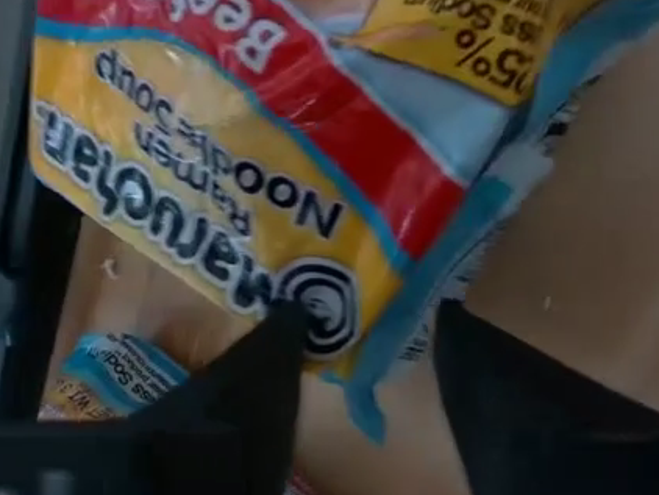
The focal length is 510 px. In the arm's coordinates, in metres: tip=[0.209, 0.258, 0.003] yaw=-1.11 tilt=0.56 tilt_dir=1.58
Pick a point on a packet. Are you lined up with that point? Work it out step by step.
Packet: pixel (291, 97)
Going straight down, the gripper lands at: (378, 328)
Error right in the image ~ -0.003 m
Error up in the image ~ 0.045 m
Image right, in the arm's axes = (cos(yaw), sin(yaw)) = (cos(-1.11), sin(-1.11)) = (0.445, -0.896)
Image up, in the arm's axes = (-sin(yaw), cos(yaw)) = (0.896, 0.445)
Move = error right * image right + error up * image up = -0.003 * (0.445, -0.896) + 0.045 * (0.896, 0.445) = (0.039, 0.023) m
Target = tip + move = (0.209, 0.258) + (0.039, 0.023) = (0.248, 0.281) m
Length of the move = sqrt(0.039**2 + 0.023**2) = 0.045 m
Lined up (within 0.02 m)? 0.045 >= 0.02, so no
